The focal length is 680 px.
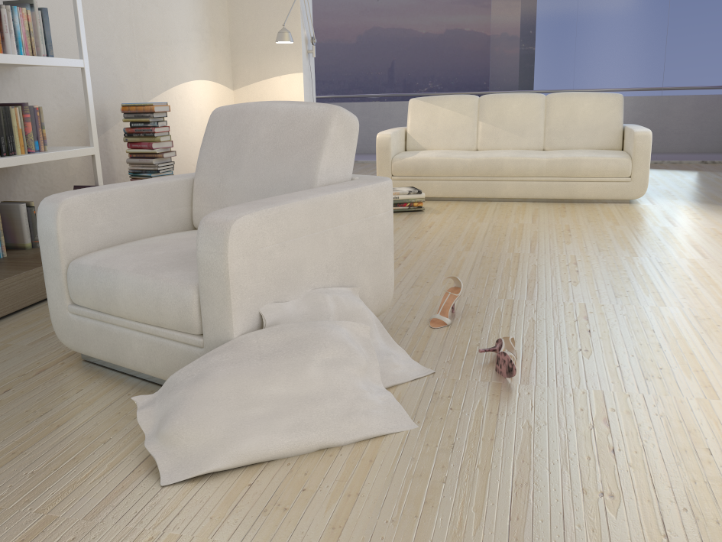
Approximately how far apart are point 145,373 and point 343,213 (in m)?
0.80

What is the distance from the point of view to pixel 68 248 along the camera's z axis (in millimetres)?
2270

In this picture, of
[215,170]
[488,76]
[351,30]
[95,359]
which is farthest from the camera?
[488,76]

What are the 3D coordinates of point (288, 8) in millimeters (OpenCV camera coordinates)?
(-658, -2377, 6144)

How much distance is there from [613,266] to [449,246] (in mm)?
945

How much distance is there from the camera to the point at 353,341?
194 cm

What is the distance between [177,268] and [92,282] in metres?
0.34

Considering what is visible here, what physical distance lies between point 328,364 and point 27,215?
7.49 ft

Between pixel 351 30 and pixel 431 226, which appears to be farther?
pixel 351 30

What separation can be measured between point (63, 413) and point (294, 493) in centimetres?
83

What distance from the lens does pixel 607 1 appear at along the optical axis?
25.6ft

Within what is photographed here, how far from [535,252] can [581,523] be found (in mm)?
2503

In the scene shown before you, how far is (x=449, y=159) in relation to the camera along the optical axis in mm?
5558

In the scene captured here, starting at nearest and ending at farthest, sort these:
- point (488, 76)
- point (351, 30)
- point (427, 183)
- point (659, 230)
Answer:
point (659, 230), point (427, 183), point (351, 30), point (488, 76)

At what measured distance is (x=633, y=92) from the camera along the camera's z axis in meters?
7.97

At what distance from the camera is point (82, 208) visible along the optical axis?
2293 millimetres

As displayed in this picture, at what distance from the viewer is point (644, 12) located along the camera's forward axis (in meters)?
7.73

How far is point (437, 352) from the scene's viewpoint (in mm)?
2363

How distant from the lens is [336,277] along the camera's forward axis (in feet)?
7.27

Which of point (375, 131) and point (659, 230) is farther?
point (375, 131)

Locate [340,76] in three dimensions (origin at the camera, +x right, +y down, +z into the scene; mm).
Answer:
(-399, -3757, 13115)

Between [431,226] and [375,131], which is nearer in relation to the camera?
[431,226]

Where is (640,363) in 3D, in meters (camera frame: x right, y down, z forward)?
(0.92, 0.30, 2.22)
